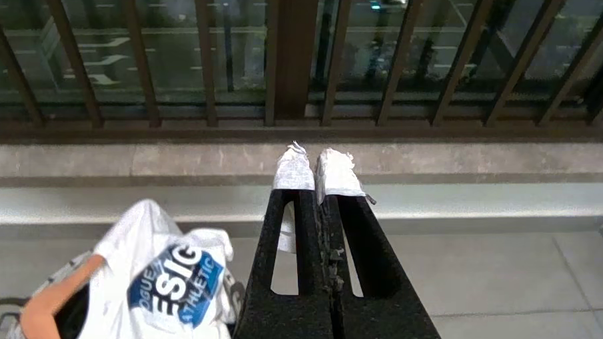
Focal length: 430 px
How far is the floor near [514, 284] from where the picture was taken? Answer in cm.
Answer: 109.8 cm
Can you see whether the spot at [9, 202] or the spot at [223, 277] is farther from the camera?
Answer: the spot at [9, 202]
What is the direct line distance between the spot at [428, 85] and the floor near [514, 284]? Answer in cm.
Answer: 55.4 cm
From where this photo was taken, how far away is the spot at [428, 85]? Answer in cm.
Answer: 94.5 cm
